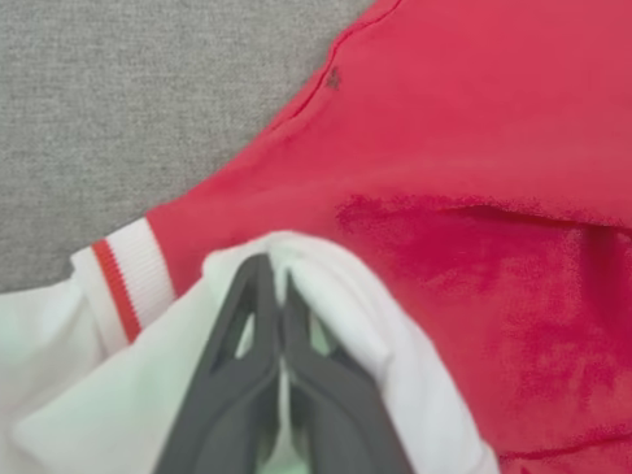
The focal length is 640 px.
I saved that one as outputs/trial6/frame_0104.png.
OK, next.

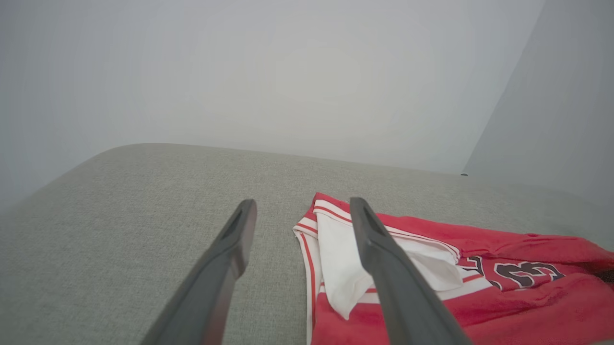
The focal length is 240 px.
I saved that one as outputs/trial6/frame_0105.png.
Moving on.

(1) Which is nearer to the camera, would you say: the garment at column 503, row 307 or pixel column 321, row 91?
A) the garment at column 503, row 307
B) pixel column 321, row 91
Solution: A)
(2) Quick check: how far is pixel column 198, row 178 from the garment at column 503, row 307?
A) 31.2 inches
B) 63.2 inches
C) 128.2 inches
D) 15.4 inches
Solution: D)
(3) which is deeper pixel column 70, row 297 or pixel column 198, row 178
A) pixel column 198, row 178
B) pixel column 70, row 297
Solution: A)
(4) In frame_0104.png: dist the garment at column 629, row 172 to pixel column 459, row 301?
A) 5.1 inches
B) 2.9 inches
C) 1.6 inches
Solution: B)
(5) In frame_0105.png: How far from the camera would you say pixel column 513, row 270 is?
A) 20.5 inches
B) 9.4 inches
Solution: B)
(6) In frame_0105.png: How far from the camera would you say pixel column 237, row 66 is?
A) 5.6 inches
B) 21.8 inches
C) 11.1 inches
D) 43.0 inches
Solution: B)
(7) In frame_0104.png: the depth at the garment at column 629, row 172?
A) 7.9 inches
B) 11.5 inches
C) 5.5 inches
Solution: A)
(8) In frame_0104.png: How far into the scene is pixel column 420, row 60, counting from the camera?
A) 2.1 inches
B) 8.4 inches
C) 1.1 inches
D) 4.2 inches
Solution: B)
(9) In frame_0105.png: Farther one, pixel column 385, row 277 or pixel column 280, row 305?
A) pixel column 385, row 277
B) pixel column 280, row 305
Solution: B)
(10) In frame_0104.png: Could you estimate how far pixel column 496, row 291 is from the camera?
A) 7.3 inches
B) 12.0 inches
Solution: A)
